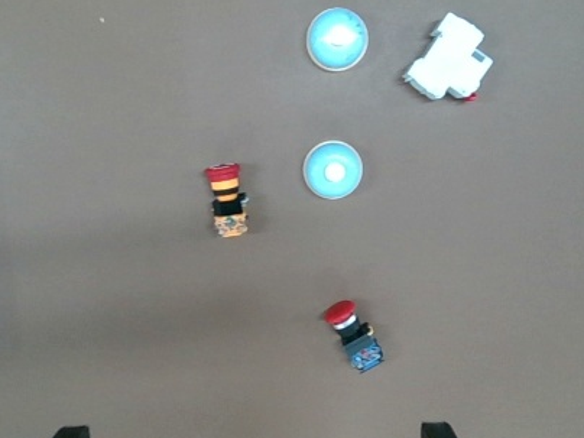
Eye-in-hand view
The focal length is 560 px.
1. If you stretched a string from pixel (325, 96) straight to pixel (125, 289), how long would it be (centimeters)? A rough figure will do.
About 32 centimetres
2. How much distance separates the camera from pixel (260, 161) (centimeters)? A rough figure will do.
About 62 centimetres
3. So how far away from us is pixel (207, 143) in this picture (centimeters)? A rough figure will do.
About 62 centimetres
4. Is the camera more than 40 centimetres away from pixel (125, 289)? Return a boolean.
True
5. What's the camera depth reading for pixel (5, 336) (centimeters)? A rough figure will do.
About 66 centimetres
